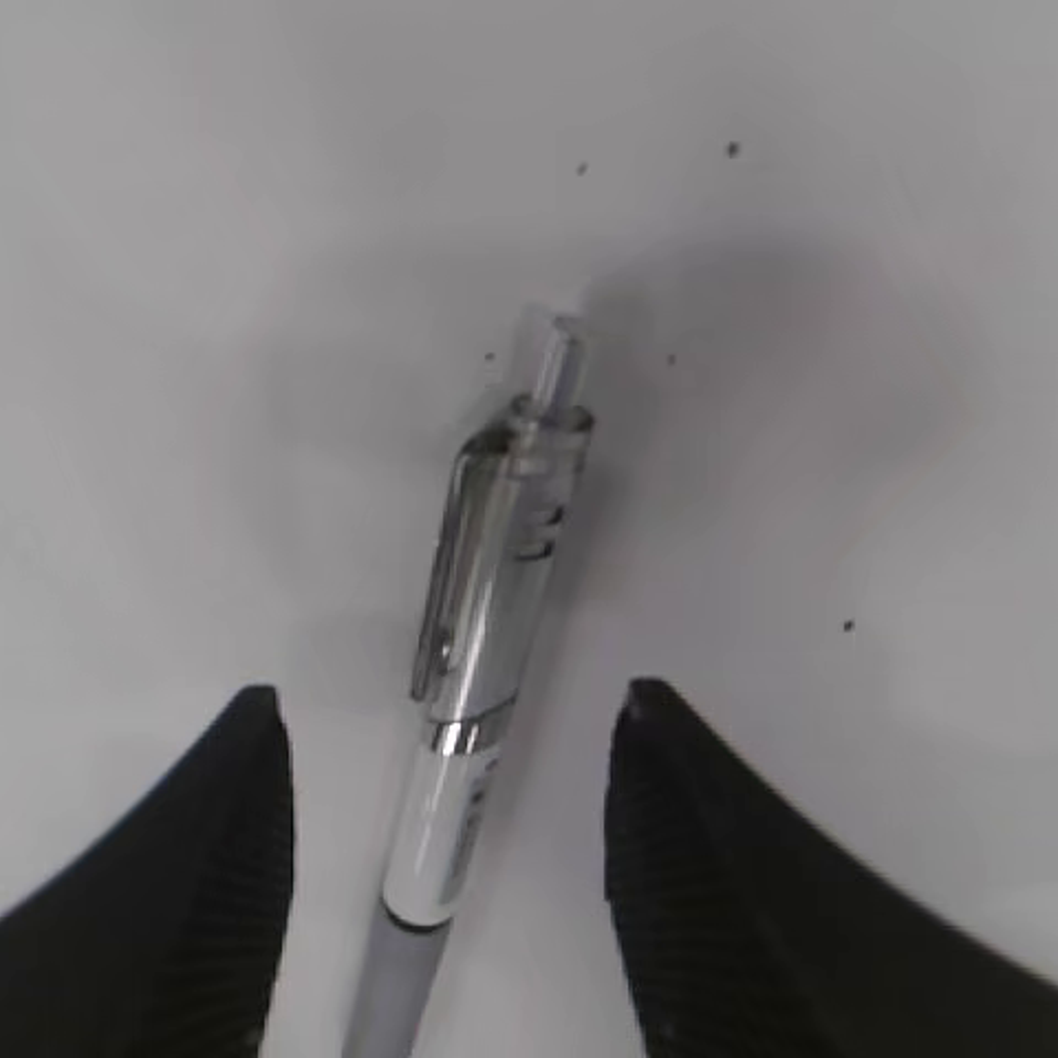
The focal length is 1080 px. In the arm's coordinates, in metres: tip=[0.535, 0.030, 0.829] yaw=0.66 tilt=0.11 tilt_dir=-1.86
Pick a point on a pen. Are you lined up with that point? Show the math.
Pen: pixel (516, 474)
Where the gripper would land: (458, 599)
Gap right in the image ≈ 0.008 m
Gap up in the image ≈ 0.018 m
Image right, in the arm's axes = (cos(yaw), sin(yaw)) = (cos(0.66), sin(0.66)) = (0.790, 0.613)
Image up, in the arm's axes = (-sin(yaw), cos(yaw)) = (-0.613, 0.790)
Move = gap right × image right + gap up × image up = 0.008 × (0.790, 0.613) + 0.018 × (-0.613, 0.790) = (-0.005, 0.019) m
Target = tip + move = (0.535, 0.030) + (-0.005, 0.019) = (0.530, 0.049) m
Distance to move = √((-0.005)² + 0.019²) = 0.01965 m
Lined up (within 0.02 m)? 0.01965 < 0.02, so yes
